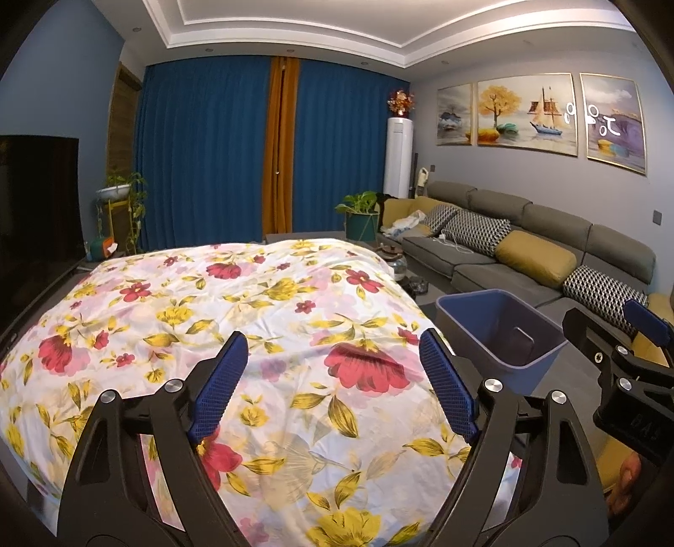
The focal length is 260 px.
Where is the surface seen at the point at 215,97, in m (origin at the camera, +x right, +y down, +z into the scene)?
(-1.423, -2.037, 2.308)

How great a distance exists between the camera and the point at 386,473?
0.135 meters

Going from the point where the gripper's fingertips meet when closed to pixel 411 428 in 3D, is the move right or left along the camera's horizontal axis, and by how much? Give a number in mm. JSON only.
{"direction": "right", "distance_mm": 58}

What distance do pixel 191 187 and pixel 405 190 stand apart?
2.711 meters

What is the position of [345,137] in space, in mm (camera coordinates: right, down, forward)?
(143, -1702, 3039)

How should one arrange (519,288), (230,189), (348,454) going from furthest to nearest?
(230,189), (519,288), (348,454)

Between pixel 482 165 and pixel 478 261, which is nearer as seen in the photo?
pixel 478 261

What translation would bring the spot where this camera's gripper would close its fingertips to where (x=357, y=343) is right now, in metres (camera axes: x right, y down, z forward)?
(0.021, 0.036, 0.104)

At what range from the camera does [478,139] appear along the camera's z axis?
2221 mm

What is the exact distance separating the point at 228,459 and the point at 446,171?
3.314 meters

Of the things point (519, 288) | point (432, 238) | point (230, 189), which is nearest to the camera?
point (519, 288)

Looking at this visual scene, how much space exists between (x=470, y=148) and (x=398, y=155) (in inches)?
39.33

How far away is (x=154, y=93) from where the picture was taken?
1.962 m

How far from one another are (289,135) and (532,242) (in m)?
2.796

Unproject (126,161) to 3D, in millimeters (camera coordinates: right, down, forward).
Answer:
(-2394, -1226, 2021)

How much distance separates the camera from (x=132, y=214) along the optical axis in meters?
1.566

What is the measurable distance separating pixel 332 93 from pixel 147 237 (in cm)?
297.9

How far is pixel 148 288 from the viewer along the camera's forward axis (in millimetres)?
359

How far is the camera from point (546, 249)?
1.328m

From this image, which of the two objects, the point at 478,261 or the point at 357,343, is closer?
the point at 357,343

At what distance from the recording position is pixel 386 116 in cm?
310.5

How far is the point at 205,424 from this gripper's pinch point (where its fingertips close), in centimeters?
8.1

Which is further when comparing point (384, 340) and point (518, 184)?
point (518, 184)

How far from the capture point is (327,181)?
316.2cm

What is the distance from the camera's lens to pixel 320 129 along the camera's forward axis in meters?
2.897

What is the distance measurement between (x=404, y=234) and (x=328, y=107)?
1973 millimetres

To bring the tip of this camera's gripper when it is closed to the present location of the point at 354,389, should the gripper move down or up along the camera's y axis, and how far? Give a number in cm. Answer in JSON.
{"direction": "down", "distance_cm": 6.6}
